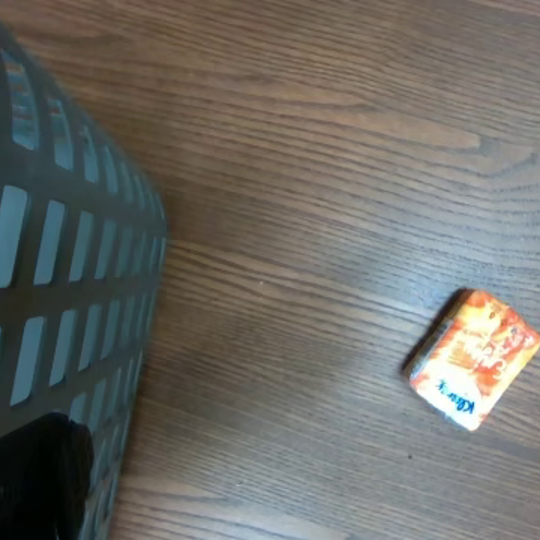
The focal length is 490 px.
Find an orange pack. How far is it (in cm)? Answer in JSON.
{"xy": [482, 344], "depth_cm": 30.4}
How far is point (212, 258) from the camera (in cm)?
33.5
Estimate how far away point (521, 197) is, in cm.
33.0
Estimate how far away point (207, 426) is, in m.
0.34
